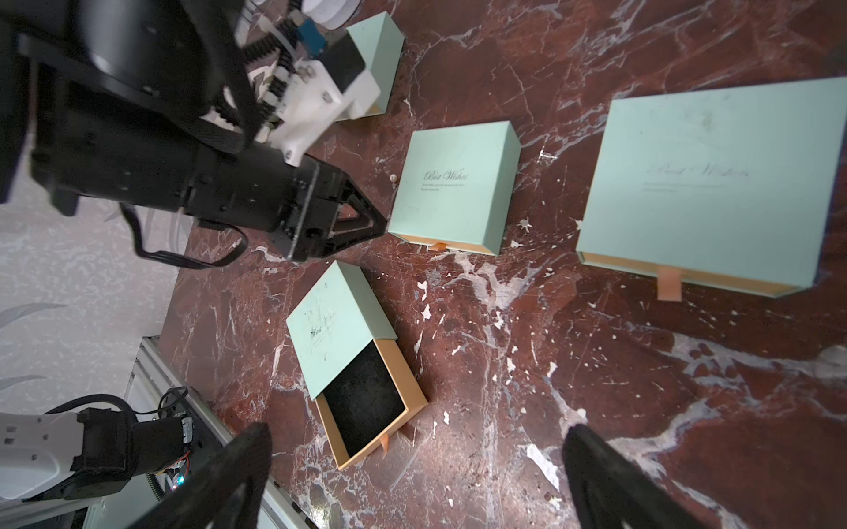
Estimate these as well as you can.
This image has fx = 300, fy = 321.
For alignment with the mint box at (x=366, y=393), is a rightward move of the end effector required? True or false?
False.
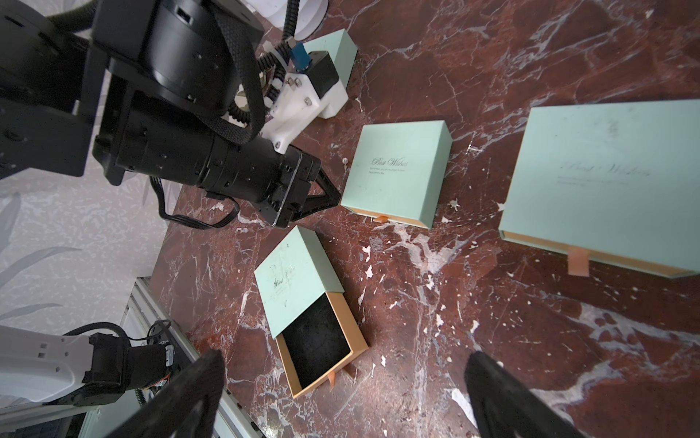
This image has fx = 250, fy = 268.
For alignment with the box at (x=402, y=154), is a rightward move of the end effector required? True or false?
True.
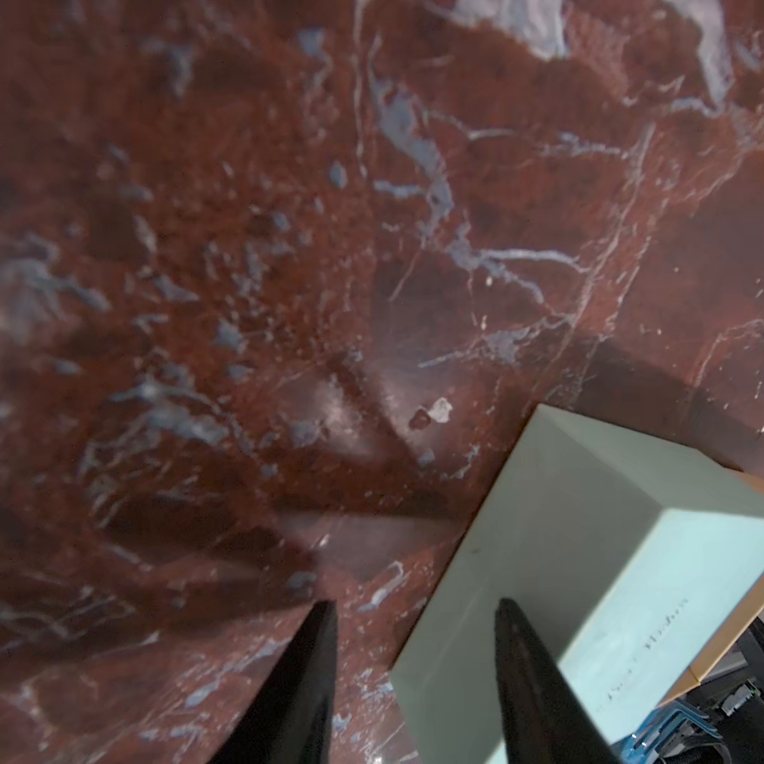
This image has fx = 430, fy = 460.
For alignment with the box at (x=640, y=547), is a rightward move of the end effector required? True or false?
True.
